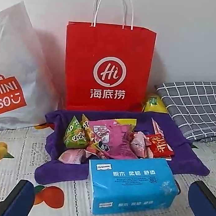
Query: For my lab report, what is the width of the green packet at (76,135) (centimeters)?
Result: Approximately 4.5 cm.
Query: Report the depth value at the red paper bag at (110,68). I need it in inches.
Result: Roughly 18.3 in from the viewpoint.
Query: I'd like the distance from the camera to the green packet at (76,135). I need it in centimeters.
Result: Its depth is about 40.3 cm.
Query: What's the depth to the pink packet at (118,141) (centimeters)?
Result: About 37.4 cm from the camera.
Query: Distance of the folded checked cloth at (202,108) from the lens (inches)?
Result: Looks like 23.8 in.
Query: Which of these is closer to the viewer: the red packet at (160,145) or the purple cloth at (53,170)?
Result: The purple cloth is nearer the lens.
